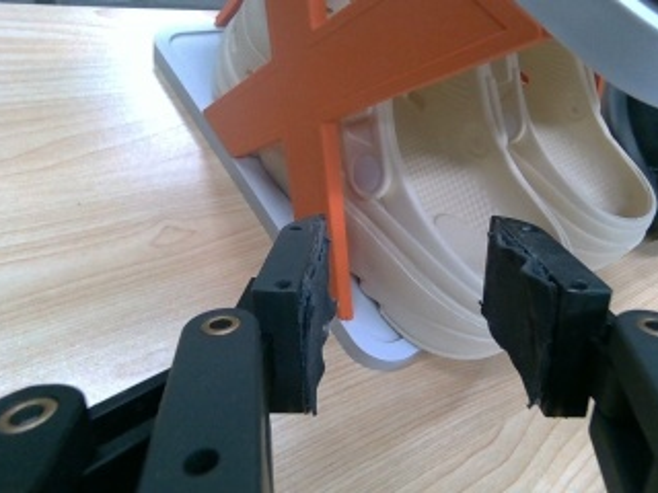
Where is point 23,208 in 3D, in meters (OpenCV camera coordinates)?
(-0.138, -0.017, 0.212)

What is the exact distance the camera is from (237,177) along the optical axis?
24.9 centimetres

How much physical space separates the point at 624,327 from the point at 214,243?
0.19 m

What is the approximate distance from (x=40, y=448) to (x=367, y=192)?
157 mm

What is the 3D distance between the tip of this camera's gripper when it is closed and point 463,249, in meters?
0.11

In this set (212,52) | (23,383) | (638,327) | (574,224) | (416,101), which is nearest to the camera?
(638,327)

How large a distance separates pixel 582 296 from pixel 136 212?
20.8cm

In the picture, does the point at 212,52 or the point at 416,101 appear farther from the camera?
the point at 212,52

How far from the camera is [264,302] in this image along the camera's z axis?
0.256ft

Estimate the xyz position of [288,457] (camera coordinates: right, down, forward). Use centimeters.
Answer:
(-1.6, 8.5, 18.1)

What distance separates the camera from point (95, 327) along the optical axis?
19.1cm

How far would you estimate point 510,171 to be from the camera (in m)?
0.22

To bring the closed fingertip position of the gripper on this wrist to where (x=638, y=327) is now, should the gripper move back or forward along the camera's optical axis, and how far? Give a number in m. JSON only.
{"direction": "back", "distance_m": 0.045}

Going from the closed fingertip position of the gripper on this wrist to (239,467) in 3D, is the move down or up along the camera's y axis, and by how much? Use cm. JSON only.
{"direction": "down", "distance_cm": 2.2}

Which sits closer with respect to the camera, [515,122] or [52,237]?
[52,237]

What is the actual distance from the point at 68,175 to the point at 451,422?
0.22 metres

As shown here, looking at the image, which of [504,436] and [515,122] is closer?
[504,436]

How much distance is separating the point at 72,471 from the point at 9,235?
0.18 meters

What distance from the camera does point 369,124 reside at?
0.613 ft

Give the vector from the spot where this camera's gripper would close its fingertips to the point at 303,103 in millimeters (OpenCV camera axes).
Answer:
(-29, -58, 66)

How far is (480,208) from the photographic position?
0.23 m

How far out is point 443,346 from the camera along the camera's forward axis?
19.9 cm

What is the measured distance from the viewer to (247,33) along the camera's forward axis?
240 millimetres

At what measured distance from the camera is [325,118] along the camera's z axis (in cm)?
16.7

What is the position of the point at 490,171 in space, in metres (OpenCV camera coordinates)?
(0.084, -0.039, 0.227)

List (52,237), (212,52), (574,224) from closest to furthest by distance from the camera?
(52,237)
(574,224)
(212,52)

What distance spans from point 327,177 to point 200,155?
11.0cm
